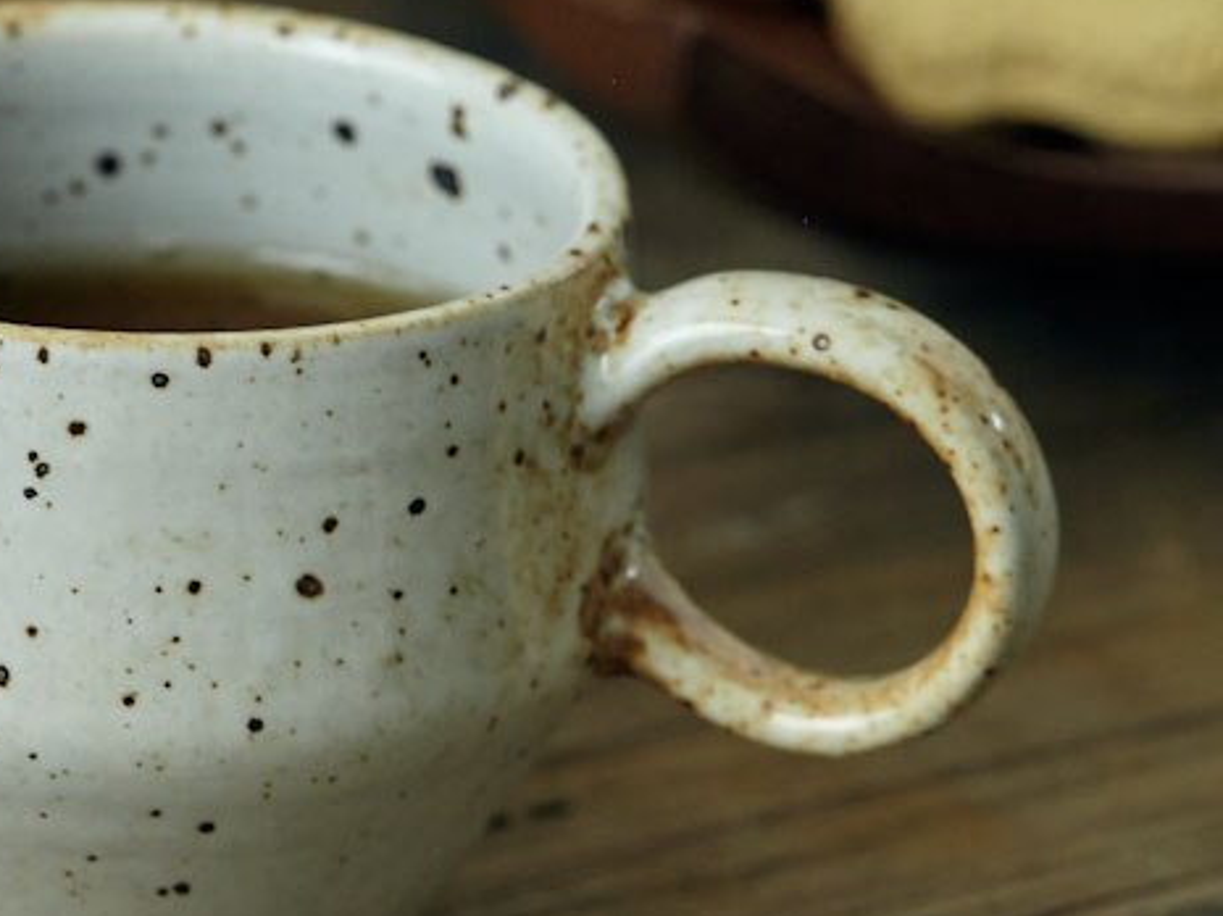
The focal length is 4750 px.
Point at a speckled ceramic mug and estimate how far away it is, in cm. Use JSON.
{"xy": [190, 517], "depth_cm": 34.3}
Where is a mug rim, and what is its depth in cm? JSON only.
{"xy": [167, 9], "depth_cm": 39.5}
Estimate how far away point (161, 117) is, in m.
0.397
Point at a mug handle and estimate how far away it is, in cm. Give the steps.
Position in the image: (882, 375)
Endpoints: (729, 275), (908, 733)
Size in pixels = sqrt((908 - 729)^2 + (733 - 275)^2) = 492 px
Physical size: about 3.7 cm
Distance = focal length * physical size / size in pixels = 4750 * 3.7 / 492 = 35.7 cm
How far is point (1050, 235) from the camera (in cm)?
44.8
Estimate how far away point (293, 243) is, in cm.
40.0
